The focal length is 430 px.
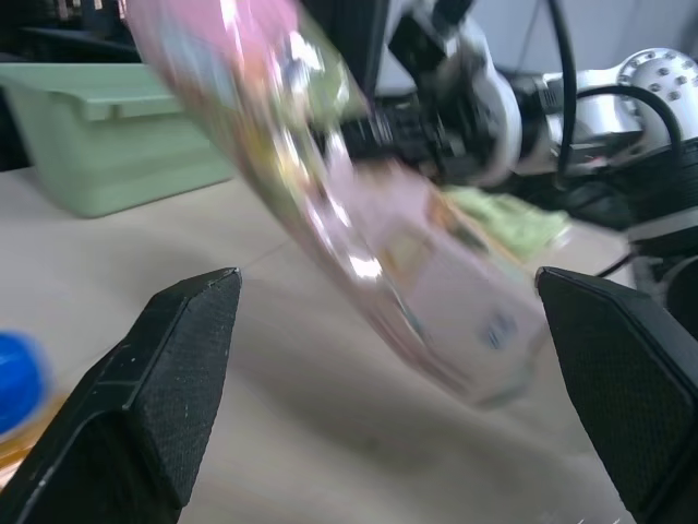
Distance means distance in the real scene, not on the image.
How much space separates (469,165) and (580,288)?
0.162 metres

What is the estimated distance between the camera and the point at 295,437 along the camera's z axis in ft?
0.881

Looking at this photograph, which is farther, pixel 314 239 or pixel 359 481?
pixel 359 481

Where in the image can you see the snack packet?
(360, 230)

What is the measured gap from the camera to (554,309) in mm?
96

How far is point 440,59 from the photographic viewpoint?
0.748 feet

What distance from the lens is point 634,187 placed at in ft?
0.857

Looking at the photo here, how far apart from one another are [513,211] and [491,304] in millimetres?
475

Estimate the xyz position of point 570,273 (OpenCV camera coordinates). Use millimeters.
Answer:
(49, 3, 94)

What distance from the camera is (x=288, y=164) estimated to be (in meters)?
0.172

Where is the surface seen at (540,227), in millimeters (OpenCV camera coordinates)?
(261, -47, 587)

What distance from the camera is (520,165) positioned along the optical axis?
0.250 m

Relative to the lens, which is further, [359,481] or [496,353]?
[359,481]

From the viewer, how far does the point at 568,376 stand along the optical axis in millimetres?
88

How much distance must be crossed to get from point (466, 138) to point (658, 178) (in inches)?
4.78

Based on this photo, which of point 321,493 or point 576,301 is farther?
point 321,493

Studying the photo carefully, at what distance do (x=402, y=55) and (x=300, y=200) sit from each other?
0.440ft

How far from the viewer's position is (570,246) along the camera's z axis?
0.624 meters
